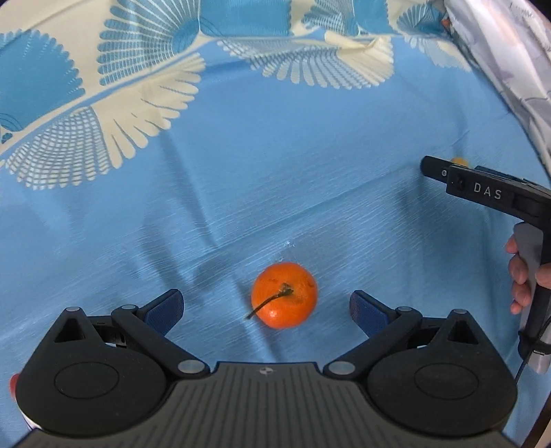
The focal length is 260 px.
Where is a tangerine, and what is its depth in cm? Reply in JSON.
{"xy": [284, 296], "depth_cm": 12.9}
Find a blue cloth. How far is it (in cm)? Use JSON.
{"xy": [255, 173], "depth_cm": 18.9}
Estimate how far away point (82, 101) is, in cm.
21.7
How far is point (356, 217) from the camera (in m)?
0.18
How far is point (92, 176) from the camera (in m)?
0.18
